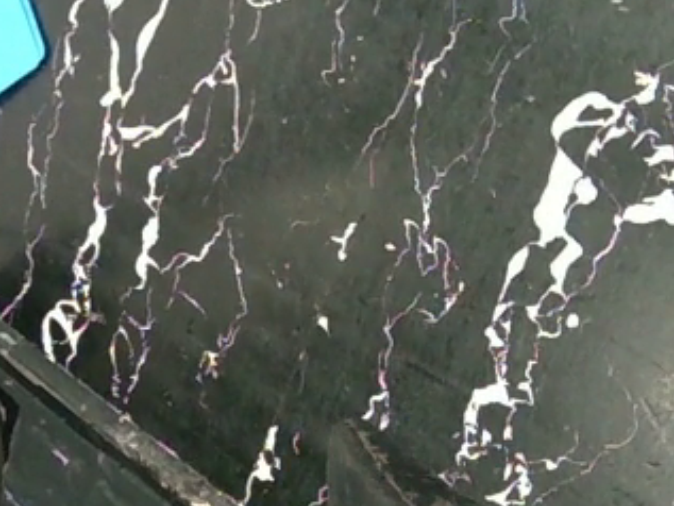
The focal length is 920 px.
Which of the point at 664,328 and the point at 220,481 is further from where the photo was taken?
the point at 220,481

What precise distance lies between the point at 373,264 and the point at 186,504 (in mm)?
155

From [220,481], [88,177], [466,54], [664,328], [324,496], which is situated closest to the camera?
[664,328]

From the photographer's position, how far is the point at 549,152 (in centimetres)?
32.5

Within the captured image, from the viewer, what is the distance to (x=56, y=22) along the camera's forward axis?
0.438 meters

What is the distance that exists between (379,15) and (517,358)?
135 mm

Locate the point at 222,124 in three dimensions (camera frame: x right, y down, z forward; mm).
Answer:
(-50, -54, 393)

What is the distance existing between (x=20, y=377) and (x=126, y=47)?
0.185 meters

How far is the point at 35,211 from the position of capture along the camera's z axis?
17.96 inches

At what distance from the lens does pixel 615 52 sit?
313 mm

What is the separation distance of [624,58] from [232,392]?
0.666 feet

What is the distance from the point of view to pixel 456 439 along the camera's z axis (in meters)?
0.349

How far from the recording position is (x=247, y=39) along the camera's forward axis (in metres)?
0.383

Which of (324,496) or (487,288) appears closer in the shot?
(487,288)

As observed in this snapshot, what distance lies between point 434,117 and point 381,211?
0.040m

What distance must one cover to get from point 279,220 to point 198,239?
0.043m

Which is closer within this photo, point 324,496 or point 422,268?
point 422,268

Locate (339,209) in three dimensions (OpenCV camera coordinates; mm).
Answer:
(-1, -16, 367)

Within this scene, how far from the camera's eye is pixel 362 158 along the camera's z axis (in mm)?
360

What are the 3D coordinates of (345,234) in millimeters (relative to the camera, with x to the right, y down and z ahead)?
(2, -7, 366)

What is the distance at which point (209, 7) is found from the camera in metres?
0.391

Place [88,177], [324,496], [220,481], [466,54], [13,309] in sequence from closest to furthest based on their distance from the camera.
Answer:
1. [466,54]
2. [324,496]
3. [220,481]
4. [88,177]
5. [13,309]

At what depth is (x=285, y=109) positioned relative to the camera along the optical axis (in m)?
0.376
